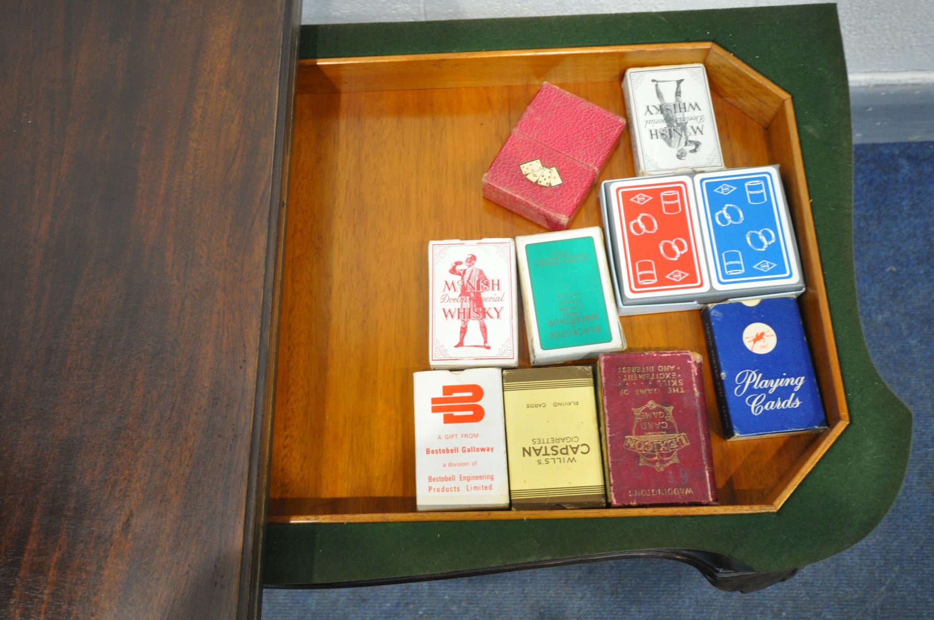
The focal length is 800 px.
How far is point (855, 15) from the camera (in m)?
0.682
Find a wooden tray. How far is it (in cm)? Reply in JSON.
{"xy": [423, 192], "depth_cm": 59.4}
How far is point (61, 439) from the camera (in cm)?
39.3
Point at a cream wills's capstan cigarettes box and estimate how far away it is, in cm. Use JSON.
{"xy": [553, 437], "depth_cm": 52.3}
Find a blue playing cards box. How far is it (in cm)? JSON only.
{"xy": [763, 368], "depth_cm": 52.8}
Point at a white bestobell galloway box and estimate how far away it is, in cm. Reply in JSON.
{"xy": [460, 440], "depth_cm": 52.5}
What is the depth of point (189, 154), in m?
0.436
